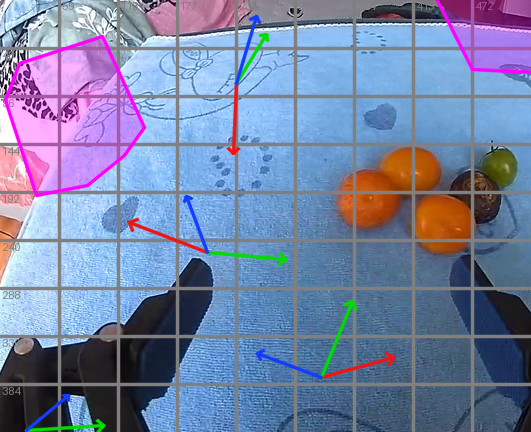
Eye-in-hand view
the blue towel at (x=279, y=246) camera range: 0.22 meters
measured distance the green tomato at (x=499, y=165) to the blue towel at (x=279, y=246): 0.17 meters
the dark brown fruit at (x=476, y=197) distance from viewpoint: 0.20 meters
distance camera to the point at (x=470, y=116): 0.27 meters
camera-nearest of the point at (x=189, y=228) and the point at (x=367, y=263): The point at (x=367, y=263)
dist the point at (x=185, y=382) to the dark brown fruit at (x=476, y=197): 0.22 meters
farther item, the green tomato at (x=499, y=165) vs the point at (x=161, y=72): The point at (x=161, y=72)
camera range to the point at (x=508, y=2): 1.83 meters
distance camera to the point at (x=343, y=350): 0.18 meters
